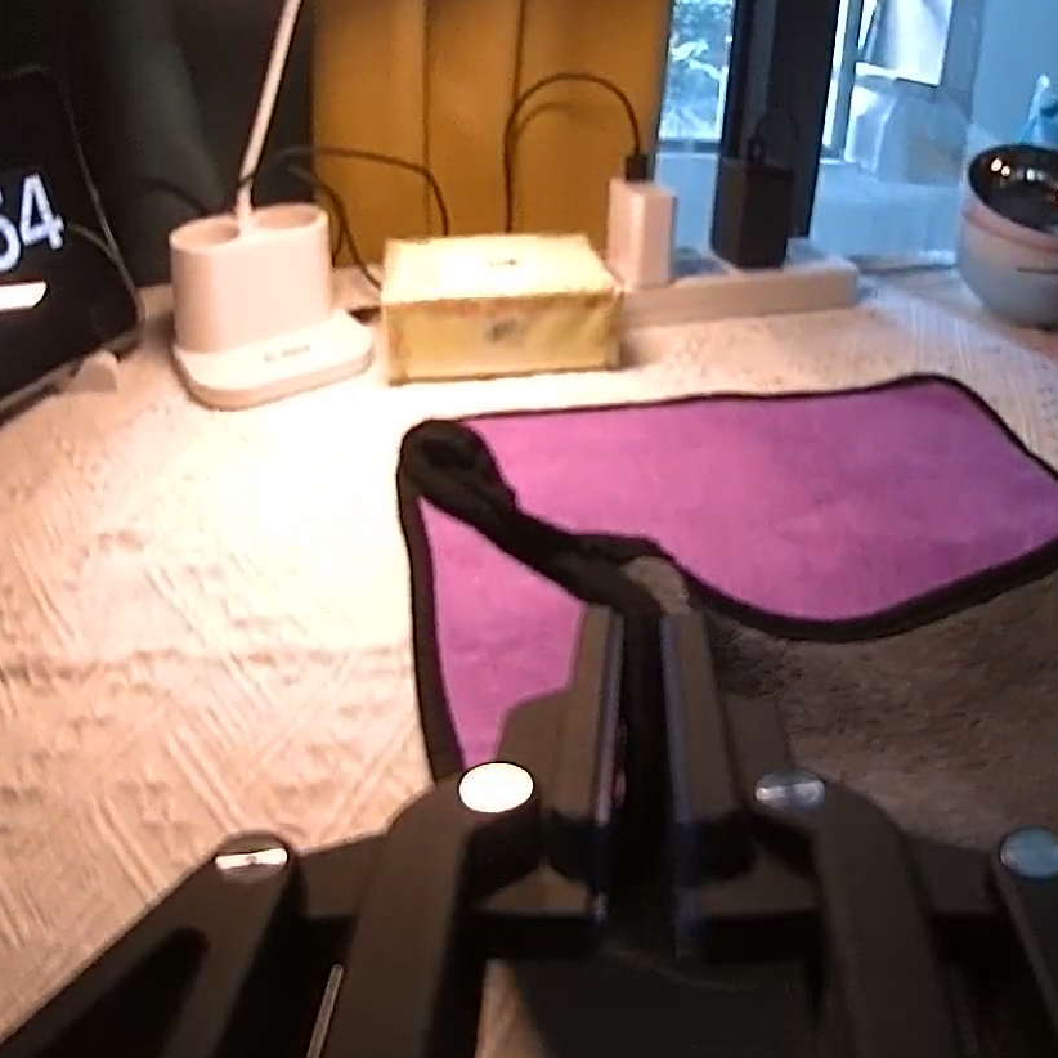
<question>With the towel at (744, 496) as the goal, is the required motion of the yellow box at (500, 304) to the left or to the right in the image?
1) right
2) left</question>
<answer>1</answer>
<question>Determine whether the lit desk lamp must move left or right to become horizontally centred in the image.
1) left
2) right</question>
<answer>2</answer>
<question>Vertically in the frame, which direction is the towel at (744, 496) from the lit desk lamp: down or up?
1) up
2) down</question>
<answer>2</answer>
<question>To reach the yellow box at (500, 304), which vertical direction in the picture must the towel at (744, 496) travel?
1) down
2) up</question>
<answer>2</answer>
